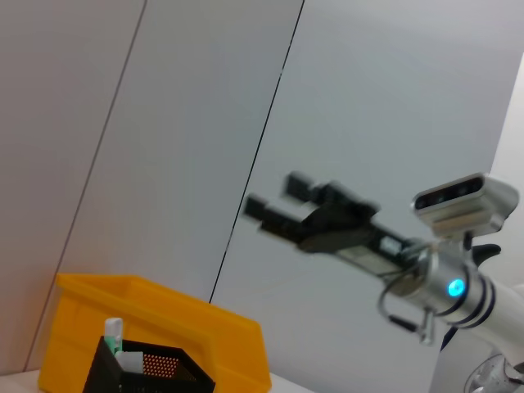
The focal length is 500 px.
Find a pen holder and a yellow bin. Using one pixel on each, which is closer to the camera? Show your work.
Pen holder: pixel (169, 370), depth ~ 42.4 cm
Yellow bin: pixel (224, 341), depth ~ 58.3 cm
Compare the depths: 42.4 < 58.3
Answer: pen holder
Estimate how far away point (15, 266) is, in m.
0.507
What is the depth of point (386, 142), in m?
0.890
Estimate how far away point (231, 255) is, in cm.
94.3
